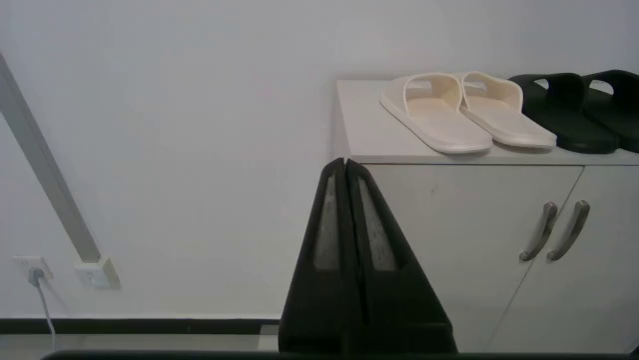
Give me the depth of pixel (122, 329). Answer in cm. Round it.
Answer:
Maybe 68 centimetres.
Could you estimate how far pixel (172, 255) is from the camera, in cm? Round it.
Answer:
It's about 58 centimetres away.
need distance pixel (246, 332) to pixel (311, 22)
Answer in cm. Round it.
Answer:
Close to 62 centimetres.
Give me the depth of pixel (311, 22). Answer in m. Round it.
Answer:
0.39 metres, roughly.
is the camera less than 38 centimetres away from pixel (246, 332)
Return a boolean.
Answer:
False
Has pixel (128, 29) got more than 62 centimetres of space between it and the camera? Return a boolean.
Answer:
False
